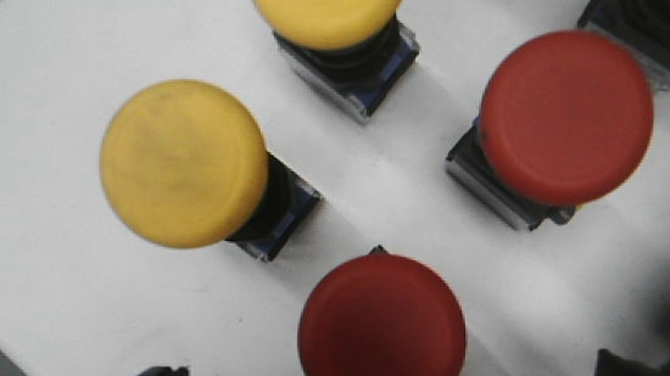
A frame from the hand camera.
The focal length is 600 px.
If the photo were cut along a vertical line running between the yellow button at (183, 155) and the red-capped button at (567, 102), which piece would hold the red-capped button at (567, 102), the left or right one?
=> right
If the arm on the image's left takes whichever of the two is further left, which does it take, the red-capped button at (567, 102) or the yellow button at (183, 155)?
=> the yellow button
